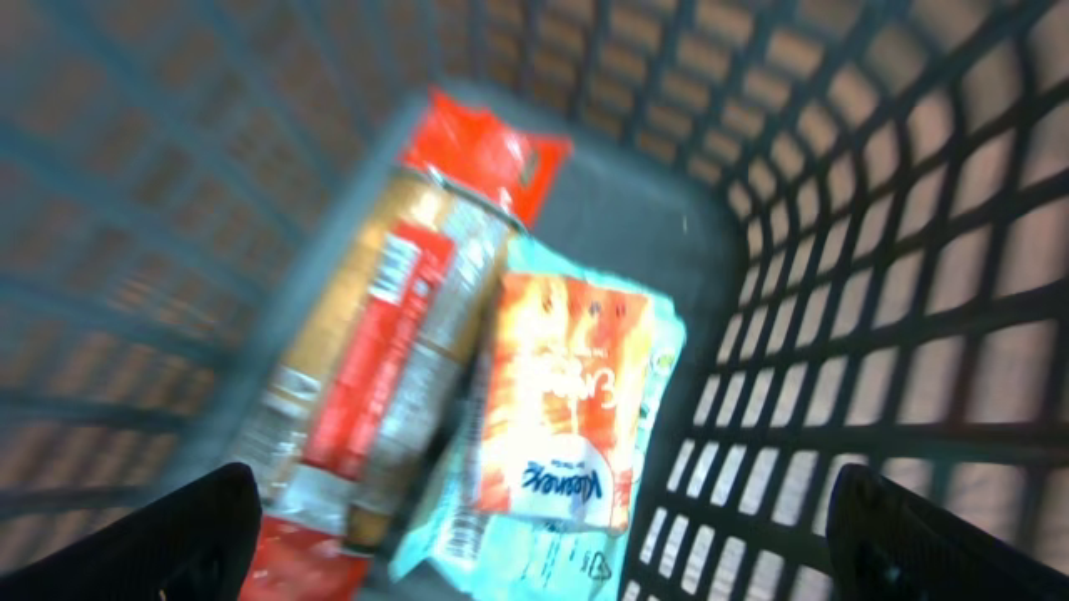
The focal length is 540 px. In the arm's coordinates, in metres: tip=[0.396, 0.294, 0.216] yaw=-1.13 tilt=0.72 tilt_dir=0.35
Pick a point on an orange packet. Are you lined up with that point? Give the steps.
Orange packet: pixel (573, 328)
Where the gripper would land if lowered straight down: (512, 474)
Gap right in the image ≈ 0.019 m
Gap up in the image ≈ 0.045 m
Image right, in the arm's axes = (cos(yaw), sin(yaw)) = (cos(-1.13), sin(-1.13)) = (0.427, -0.904)
Image up, in the arm's axes = (-sin(yaw), cos(yaw)) = (0.904, 0.427)
Move = gap right × image right + gap up × image up = 0.019 × (0.427, -0.904) + 0.045 × (0.904, 0.427) = (0.049, 0.002) m
New position = tip + move = (0.396, 0.294) + (0.049, 0.002) = (0.445, 0.296) m
Length of the move = √(0.049² + 0.002²) = 0.049 m
Lined up (within 0.02 m)? 0.049 ≥ 0.02, so no
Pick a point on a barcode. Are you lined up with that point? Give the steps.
Barcode: pixel (403, 251)
Where the gripper would land if lowered straight down: (512, 474)
Gap right in the image ≈ -0.052 m
Gap up in the image ≈ 0.102 m
Image right, in the arm's axes = (cos(yaw), sin(yaw)) = (cos(-1.13), sin(-1.13)) = (0.427, -0.904)
Image up, in the arm's axes = (-sin(yaw), cos(yaw)) = (0.904, 0.427)
Move = gap right × image right + gap up × image up = -0.052 × (0.427, -0.904) + 0.102 × (0.904, 0.427) = (0.070, 0.091) m
New position = tip + move = (0.396, 0.294) + (0.070, 0.091) = (0.466, 0.385) m
Length of the move = √(0.070² + 0.091²) = 0.115 m
Lined up (within 0.02 m)? 0.115 ≥ 0.02, so no
